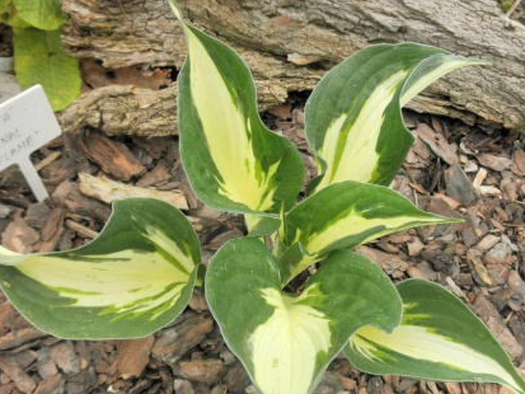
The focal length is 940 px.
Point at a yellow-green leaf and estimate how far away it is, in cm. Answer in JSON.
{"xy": [230, 134], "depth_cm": 58.6}
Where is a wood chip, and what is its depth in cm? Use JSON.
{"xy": [126, 191], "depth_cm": 66.4}
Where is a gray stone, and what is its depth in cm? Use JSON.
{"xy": [460, 186], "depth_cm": 74.3}
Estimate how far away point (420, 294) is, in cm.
59.8
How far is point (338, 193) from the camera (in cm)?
56.6
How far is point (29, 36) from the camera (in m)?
0.680
